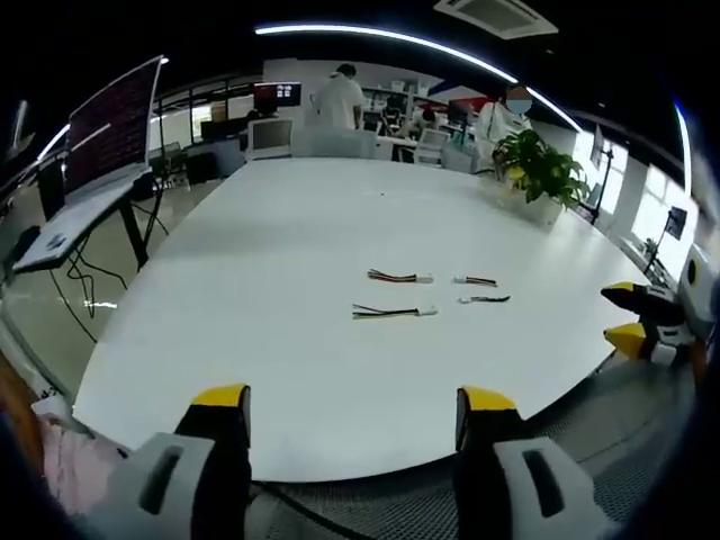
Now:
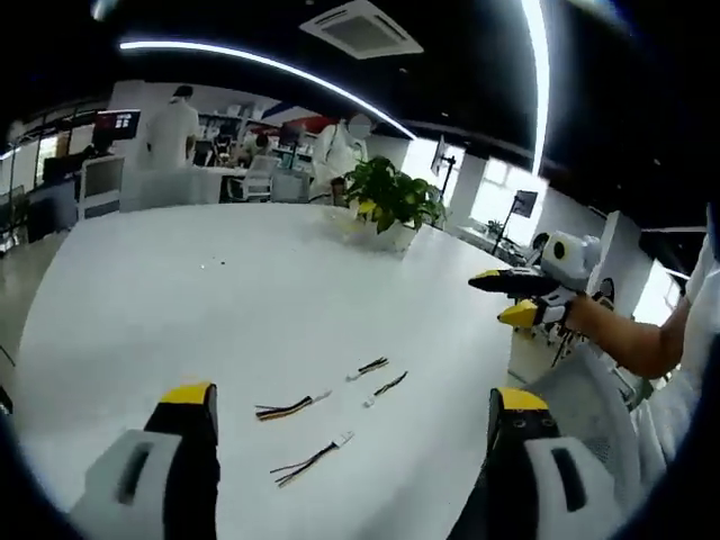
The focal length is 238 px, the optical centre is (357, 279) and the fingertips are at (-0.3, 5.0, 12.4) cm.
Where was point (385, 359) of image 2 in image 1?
[494, 281]
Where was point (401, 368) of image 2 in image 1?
[505, 292]
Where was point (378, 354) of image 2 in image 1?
[489, 277]
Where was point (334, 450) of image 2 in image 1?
[415, 315]
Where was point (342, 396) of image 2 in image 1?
[442, 288]
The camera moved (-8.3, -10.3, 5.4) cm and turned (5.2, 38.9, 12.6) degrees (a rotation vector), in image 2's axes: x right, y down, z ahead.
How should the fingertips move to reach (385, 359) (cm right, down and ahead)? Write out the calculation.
Match in image 1: (494, 281)
Lens distortion: too large to triangulate
Depth by eye ≈ 34.7 cm
Right of the camera ≈ 4.2 cm
Down from the camera ≈ 12.2 cm
From the fingertips = (right, down, depth) − fingertips = (4.2, 12.2, 34.7) − (-0.3, 5.0, 12.4) = (4.5, 7.2, 22.3) cm
Would the fingertips close on that exact spot? no
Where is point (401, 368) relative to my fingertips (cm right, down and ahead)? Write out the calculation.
Match in image 1: (505, 292)
Lens distortion: too large to triangulate
Depth by eye ≈ 34.0 cm
Right of the camera ≈ 6.6 cm
Down from the camera ≈ 13.5 cm
From the fingertips = (right, down, depth) − fingertips = (6.6, 13.5, 34.0) − (-0.3, 5.0, 12.4) = (6.9, 8.5, 21.6) cm
Would the fingertips close on that exact spot? no
